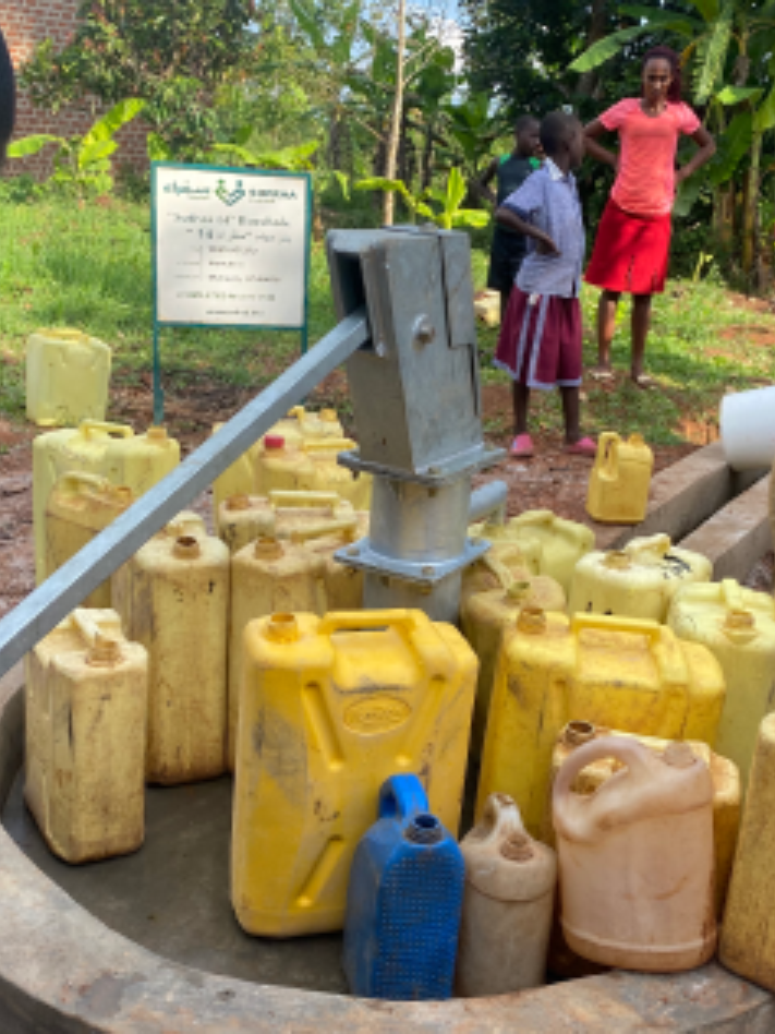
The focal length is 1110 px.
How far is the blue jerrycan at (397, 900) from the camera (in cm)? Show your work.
Opposite edges: (410, 772), (387, 999)
True size: about 40.2 cm
Apparent size = sqrt((410 - 387)^2 + (999 - 772)^2) = 228 px
Distance = focal length * true size / apparent size = 1110 * 40.2 / 228 = 195.7 cm
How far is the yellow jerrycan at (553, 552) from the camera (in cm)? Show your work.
Opposite edges: (500, 530), (570, 583)
True size: about 25.1 cm
Apparent size = sqrt((570 - 500)^2 + (583 - 530)^2) = 88 px
Distance = focal length * true size / apparent size = 1110 * 25.1 / 88 = 316.6 cm
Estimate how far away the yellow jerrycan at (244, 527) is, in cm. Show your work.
Opposite edges: (214, 520), (275, 520)
True size: about 15.8 cm
Apparent size = 275 - 214 = 61 px
Distance = focal length * true size / apparent size = 1110 * 15.8 / 61 = 287.5 cm
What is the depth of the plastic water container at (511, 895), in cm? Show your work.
Opposite edges: (506, 794), (499, 995)
True size: about 36.3 cm
Apparent size = sqrt((506 - 499)^2 + (995 - 794)^2) = 201 px
Distance = focal length * true size / apparent size = 1110 * 36.3 / 201 = 200.5 cm
